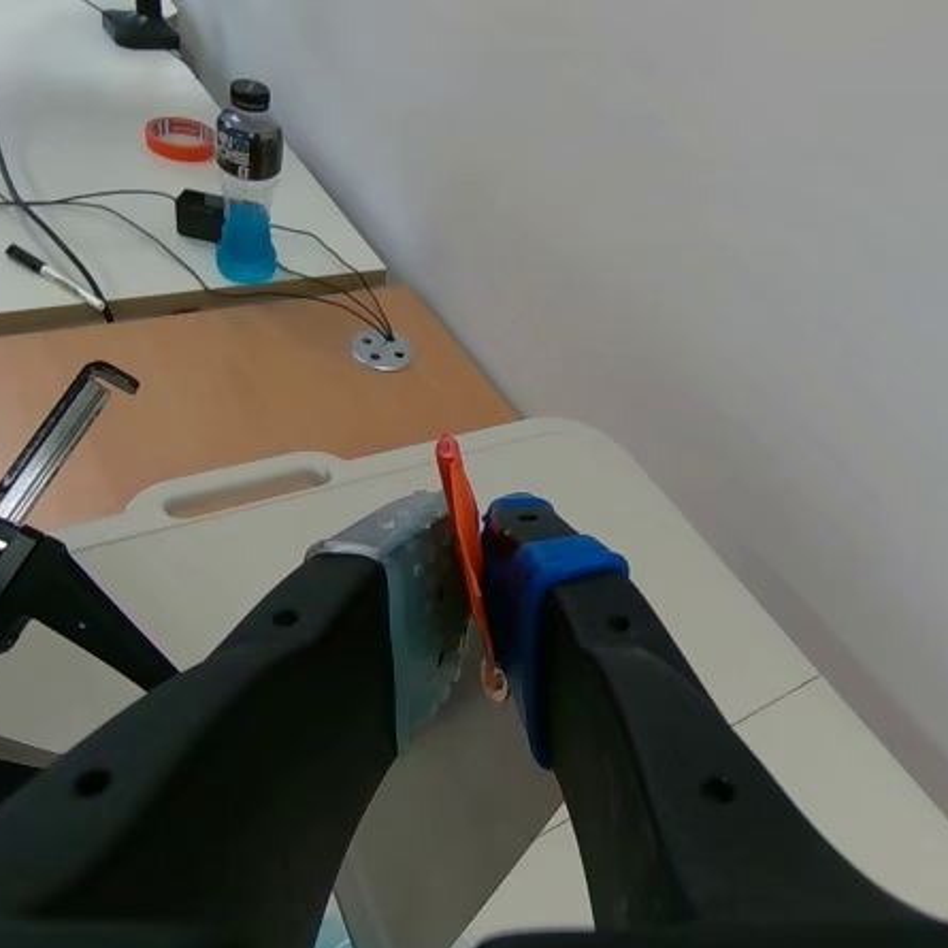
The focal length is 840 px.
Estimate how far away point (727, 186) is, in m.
0.658
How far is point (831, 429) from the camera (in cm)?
64.1
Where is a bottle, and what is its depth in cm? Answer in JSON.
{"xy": [250, 143], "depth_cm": 85.2}
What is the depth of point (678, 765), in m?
0.068
